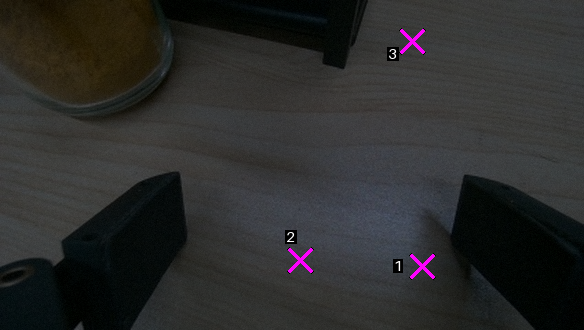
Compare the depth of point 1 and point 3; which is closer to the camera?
point 1

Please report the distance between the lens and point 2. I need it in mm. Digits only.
76

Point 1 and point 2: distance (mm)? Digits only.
31

